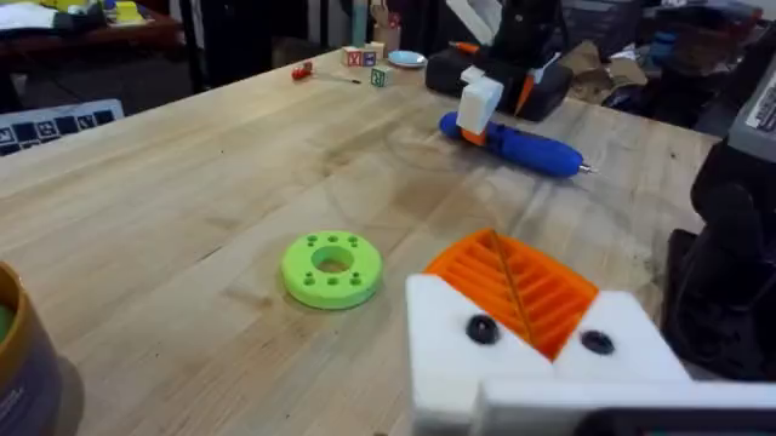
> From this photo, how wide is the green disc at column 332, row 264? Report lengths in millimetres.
To grasp the green disc at column 332, row 264, the gripper must open about 87 millimetres.
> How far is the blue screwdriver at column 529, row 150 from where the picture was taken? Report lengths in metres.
The camera is separated from the blue screwdriver at column 529, row 150 by 0.59 metres.
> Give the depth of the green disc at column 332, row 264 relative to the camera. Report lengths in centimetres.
From the lens, the green disc at column 332, row 264 is about 42 centimetres away.
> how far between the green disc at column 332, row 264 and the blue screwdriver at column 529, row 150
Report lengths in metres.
The straight-line distance between the green disc at column 332, row 264 and the blue screwdriver at column 529, row 150 is 0.33 metres.
